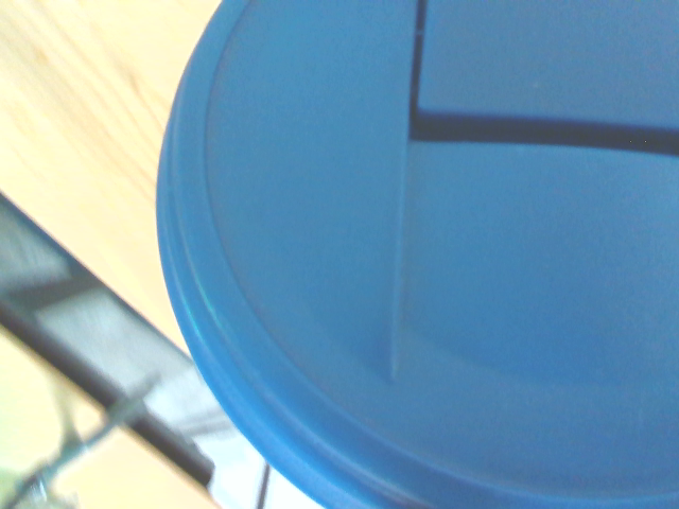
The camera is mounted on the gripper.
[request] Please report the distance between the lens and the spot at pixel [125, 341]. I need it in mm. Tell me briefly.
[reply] Estimated at 1144 millimetres.
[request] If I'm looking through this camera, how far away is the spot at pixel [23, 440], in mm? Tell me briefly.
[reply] Roughly 576 millimetres from the viewpoint.
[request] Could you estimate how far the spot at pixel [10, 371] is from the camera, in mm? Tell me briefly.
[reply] About 560 millimetres.
